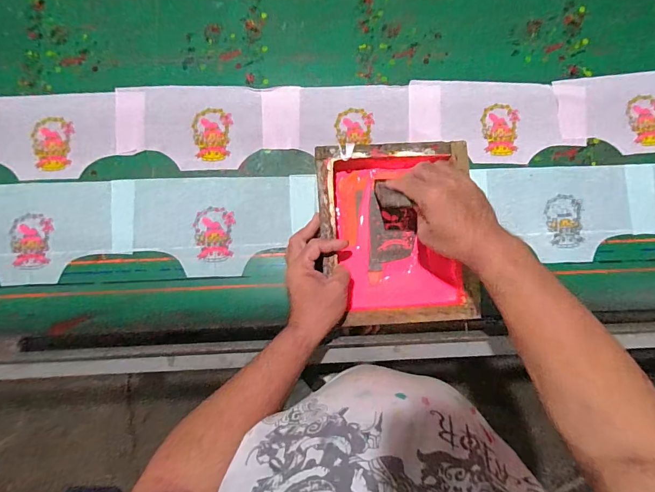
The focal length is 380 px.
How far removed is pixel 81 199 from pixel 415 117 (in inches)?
21.03

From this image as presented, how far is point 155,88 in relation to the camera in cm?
59.5

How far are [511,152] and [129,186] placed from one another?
60.3 cm

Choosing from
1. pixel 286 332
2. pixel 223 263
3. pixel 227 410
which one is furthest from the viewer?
pixel 223 263

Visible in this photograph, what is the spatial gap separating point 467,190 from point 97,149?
55.0 cm

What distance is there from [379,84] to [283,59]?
160 millimetres

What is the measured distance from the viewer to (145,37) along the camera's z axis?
2.006 feet

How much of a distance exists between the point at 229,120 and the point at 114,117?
0.173m

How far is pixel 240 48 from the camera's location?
61.3 centimetres

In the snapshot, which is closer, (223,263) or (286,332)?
(286,332)

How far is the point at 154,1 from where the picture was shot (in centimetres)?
61.4

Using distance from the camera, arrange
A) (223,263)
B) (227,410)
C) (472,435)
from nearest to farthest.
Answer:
(472,435), (227,410), (223,263)

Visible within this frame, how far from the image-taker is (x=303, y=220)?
1.956 ft

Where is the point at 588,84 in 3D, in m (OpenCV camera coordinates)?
(0.424, -0.261, 0.598)

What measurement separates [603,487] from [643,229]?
17.63 inches

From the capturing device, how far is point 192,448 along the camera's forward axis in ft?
1.282

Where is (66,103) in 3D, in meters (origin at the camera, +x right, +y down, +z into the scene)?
(-0.401, -0.219, 0.599)

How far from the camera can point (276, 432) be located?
0.403 metres

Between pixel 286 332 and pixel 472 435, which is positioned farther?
pixel 286 332

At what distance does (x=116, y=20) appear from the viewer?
1.999 ft

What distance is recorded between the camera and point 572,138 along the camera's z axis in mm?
596

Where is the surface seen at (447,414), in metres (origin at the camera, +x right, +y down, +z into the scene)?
(0.124, 0.175, 0.388)

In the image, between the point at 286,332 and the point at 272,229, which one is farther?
the point at 272,229
